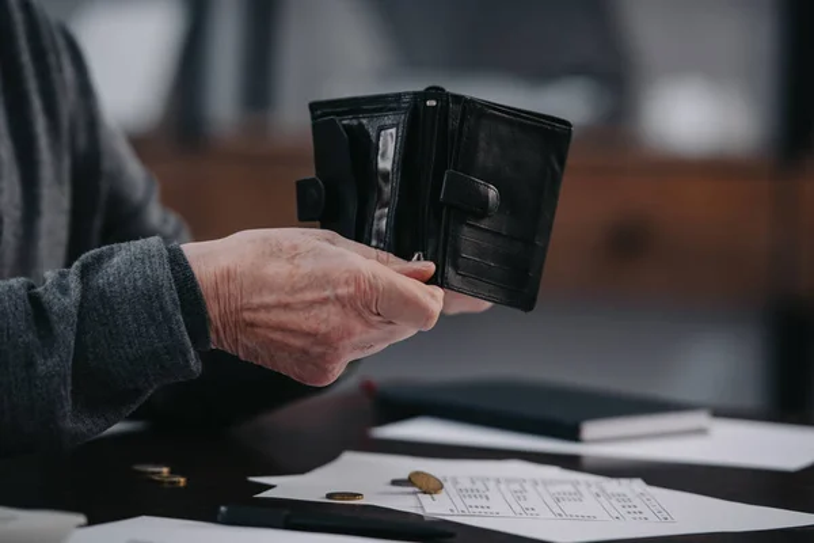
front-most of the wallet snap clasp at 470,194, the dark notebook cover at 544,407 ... the wallet snap clasp
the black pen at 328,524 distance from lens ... 0.83 metres
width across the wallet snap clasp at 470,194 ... 0.02 metres
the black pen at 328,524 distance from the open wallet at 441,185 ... 0.22 metres
